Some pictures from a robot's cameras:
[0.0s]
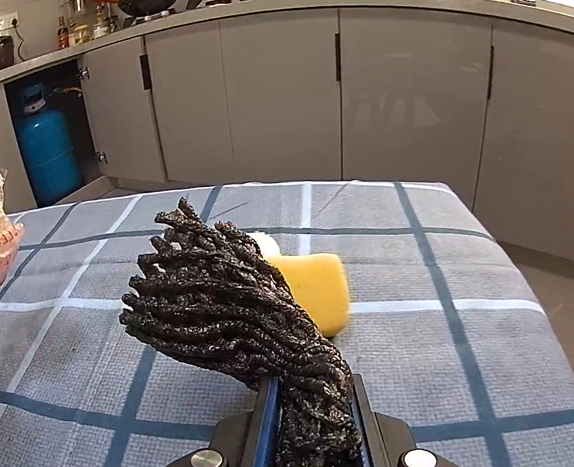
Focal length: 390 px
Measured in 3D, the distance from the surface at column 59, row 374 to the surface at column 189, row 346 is 18.6cm.
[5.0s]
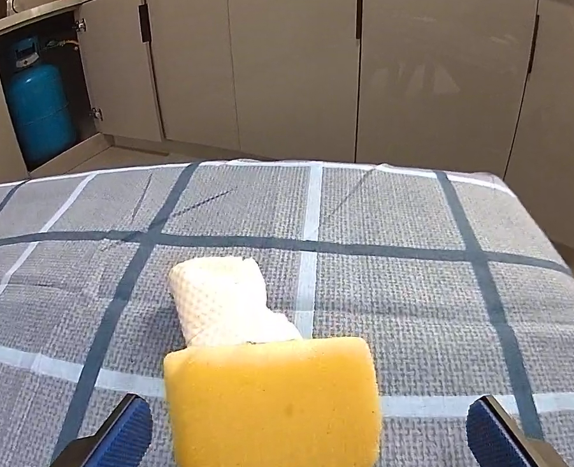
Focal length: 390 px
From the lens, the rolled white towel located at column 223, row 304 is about 17.9cm away.
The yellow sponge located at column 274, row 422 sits 11.2cm from the camera.
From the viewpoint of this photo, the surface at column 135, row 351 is 18.3cm away.
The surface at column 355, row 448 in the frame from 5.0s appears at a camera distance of 11.4cm.
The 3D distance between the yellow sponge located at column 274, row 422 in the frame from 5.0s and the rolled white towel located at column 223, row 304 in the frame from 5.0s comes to 7.6cm.
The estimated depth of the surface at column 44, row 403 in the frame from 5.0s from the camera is 15.6cm.
